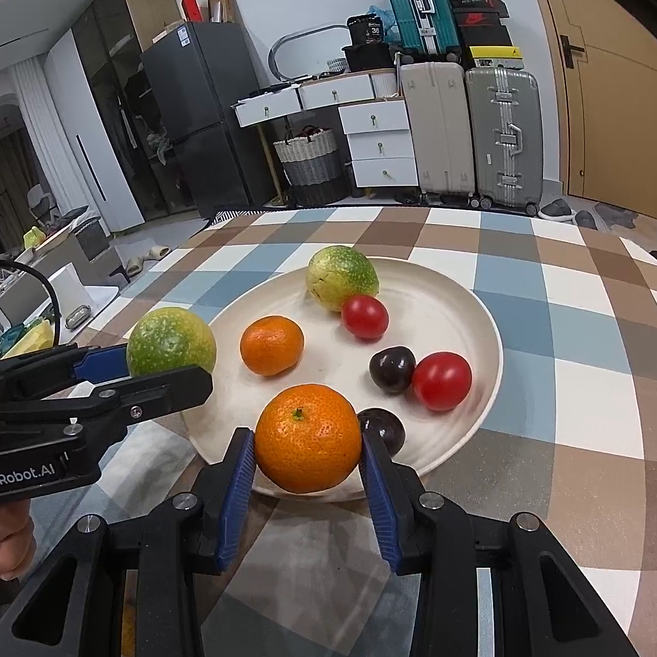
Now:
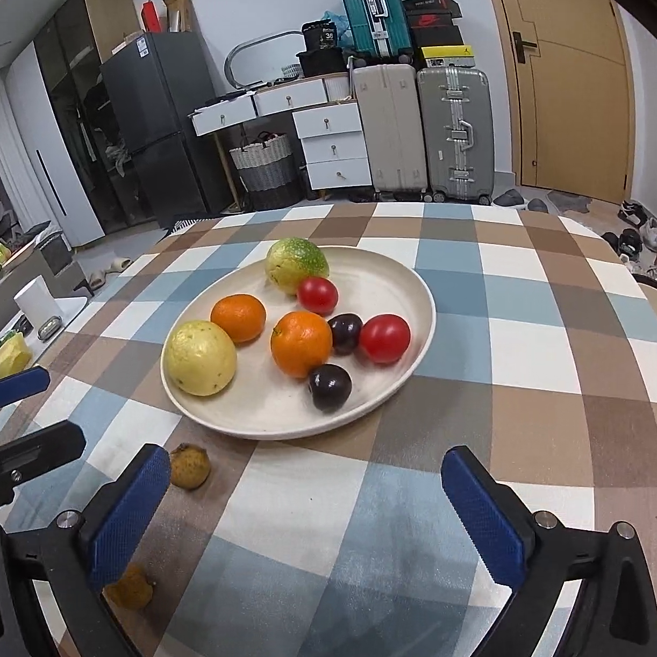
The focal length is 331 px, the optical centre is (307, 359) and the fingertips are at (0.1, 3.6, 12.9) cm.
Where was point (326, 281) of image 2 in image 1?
[375, 301]
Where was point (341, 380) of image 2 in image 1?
[392, 431]
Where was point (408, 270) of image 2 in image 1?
[469, 293]
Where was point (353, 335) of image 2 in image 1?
[405, 374]
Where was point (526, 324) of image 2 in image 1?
[592, 368]
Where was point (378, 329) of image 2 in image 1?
[436, 370]
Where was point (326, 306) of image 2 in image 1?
[374, 331]
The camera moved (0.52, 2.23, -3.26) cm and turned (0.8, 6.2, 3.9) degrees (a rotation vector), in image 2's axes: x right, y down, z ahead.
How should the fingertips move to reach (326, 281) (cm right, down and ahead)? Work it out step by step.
In image 1: (375, 301)
Lens distortion: small
Corrected for the turn = (375, 301) rotated by (-0.8, -6.2, -3.9) degrees = (334, 303)
Disparity in y = 303 - 281 = 22 px
Pixels from centre = 303 - 359 = -56 px
Depth = (focal length × move down - pixels from centre × move ahead) / disparity = (331 × 2.23 - (-56) × (-3.26)) / 22 = (738.13 - 182.56) / 22 = 555.57 / 22 = 25.3 cm
Right of the camera ≈ 1.5 cm
Down from the camera ≈ -6.1 cm
Offset = (right, down, depth) - fingertips = (1.5, -6.1, 25.3) - (0.1, 3.6, 12.9) = (1.4, -9.7, 12.4) cm
Would closing now pinch that exact spot? no
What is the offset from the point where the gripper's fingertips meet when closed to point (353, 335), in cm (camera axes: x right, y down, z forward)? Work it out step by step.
In image 1: (405, 374)
Lens distortion: small
Corrected for the turn = (405, 374) rotated by (-0.8, -6.2, -3.9) degrees = (368, 373)
Disparity in y = 373 - 335 = 38 px
Pixels from centre = 373 - 359 = 14 px
Depth = (focal length × move down - pixels from centre × move ahead) / disparity = (331 × 2.23 - 14 × (-3.26)) / 38 = (738.13 - (-45.64)) / 38 = 783.77 / 38 = 20.6 cm
Right of the camera = (x - centre x) × depth / focal length = (353 - 307) × 20.6 / 331 = 2.9 cm
Down from the camera = (y - centre y) × depth / focal length = (335 - 359) × 20.6 / 331 = -1.5 cm
Offset = (right, down, depth) - fingertips = (2.9, -1.5, 20.6) - (0.1, 3.6, 12.9) = (2.8, -5.1, 7.7) cm
Would closing now pinch that exact spot? no
